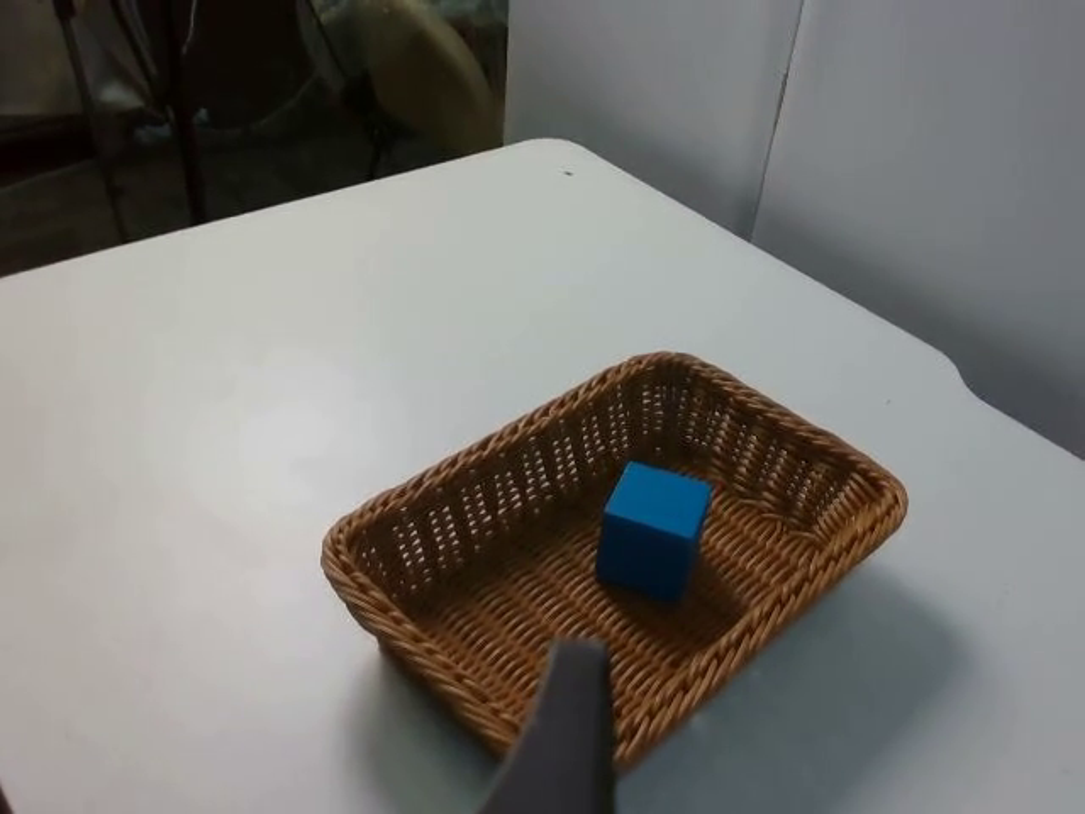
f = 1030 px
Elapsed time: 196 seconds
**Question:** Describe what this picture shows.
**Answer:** A brown woven basket with a blue cube inside it sits on a white table, with part of a dark gripper visible at the bottom edge.

**Question:** At what distance from the camera does the blue cube located at (653,528) appear?
**Answer:** about 55.8 centimeters

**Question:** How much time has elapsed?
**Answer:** 196 seconds

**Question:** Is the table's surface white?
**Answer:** Yes, the table's surface is white.

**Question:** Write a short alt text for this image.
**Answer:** A blue cube in a brown wicker basket on a white table.

**Question:** narrower than 3 centimeters, the blue cube located at (653,528)? Return a boolean.
**Answer:** false

